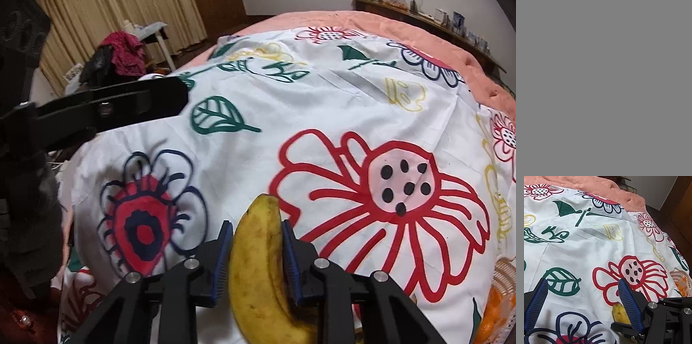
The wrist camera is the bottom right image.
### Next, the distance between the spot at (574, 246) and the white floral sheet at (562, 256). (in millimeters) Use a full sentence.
Measured in 3D, the distance from the spot at (574, 246) to the white floral sheet at (562, 256) is 52 mm.

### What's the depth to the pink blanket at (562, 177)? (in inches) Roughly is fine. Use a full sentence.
Seen from the camera, the pink blanket at (562, 177) lies at a depth of 31 in.

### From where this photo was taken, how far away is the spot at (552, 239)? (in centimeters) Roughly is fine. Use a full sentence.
The spot at (552, 239) has a depth from the camera of 23 cm.

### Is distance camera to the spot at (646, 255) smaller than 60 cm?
Yes

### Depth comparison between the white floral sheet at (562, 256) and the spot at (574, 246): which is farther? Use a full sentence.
As for the white floral sheet at (562, 256) and the spot at (574, 246), the farther away is the spot at (574, 246).

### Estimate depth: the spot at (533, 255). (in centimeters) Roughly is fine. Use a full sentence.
The distance from the camera to the spot at (533, 255) is 16 cm.

